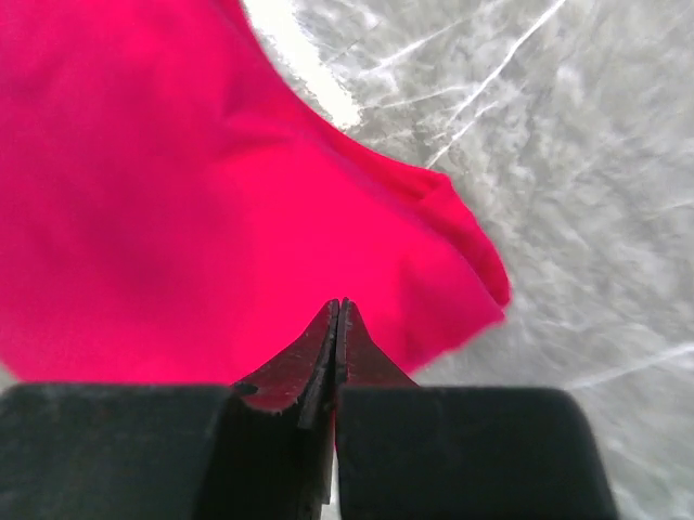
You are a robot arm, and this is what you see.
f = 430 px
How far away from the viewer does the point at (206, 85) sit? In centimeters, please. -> roughly 20.3 cm
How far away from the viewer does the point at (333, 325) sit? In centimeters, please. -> roughly 11.7 cm
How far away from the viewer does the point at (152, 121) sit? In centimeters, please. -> roughly 21.1 cm
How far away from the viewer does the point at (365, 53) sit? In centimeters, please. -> roughly 20.3 cm
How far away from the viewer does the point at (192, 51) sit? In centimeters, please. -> roughly 20.0 cm
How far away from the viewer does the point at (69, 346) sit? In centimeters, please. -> roughly 23.7 cm
